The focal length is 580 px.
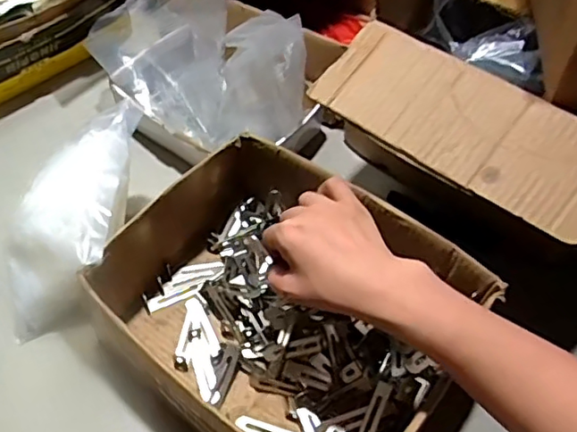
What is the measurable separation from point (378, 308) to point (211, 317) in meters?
0.241

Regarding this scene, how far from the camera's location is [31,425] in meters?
0.535

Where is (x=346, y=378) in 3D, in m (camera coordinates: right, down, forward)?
(0.053, 0.155, 0.550)

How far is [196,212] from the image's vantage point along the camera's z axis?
63.4 cm

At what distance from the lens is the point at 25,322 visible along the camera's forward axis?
1.924ft

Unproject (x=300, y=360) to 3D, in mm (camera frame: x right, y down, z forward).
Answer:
(11, 143, 568)

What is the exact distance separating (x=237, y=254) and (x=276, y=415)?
0.591 feet

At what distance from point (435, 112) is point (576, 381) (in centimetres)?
28.0

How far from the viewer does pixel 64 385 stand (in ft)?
1.839

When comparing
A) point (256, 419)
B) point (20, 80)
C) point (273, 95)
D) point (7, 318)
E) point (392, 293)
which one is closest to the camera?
point (392, 293)

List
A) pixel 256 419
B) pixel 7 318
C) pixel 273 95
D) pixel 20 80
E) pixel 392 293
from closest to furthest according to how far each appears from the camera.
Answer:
1. pixel 392 293
2. pixel 256 419
3. pixel 7 318
4. pixel 273 95
5. pixel 20 80

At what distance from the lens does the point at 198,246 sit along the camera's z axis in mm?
659

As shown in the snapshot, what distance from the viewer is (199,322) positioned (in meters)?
0.598

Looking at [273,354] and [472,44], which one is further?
[472,44]

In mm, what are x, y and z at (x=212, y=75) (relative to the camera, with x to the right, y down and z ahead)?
(-98, -176, 731)

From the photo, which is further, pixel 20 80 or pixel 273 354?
pixel 20 80

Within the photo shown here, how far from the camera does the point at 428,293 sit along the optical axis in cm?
41.9

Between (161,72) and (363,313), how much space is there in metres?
0.491

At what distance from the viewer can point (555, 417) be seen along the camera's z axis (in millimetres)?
400

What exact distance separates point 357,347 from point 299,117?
0.304 meters

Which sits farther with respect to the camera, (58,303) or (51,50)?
(51,50)

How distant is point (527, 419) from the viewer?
408 mm

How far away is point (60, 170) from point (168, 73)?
26.0 cm
